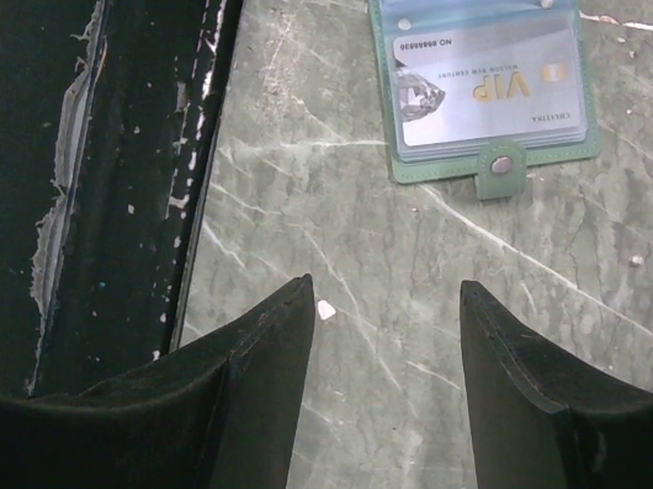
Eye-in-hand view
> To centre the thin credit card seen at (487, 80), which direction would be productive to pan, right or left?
right
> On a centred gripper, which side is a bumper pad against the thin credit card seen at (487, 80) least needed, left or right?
left
